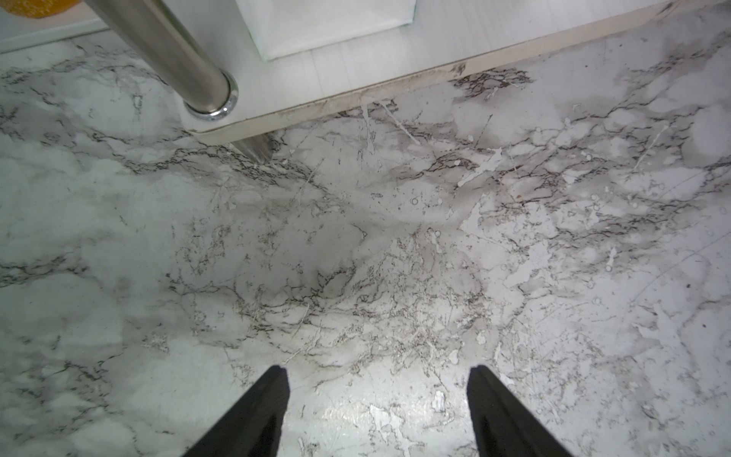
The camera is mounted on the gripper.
> Lining up with the outer white pack at pixel 290,26 — what's the left/right and up/down move for the gripper in inches?
Left by 1.6 inches and up by 4.6 inches.
> How far forward must the end effector still travel before its fingertips draw level with the outer white pack at pixel 290,26 in inches?
3.8 inches.
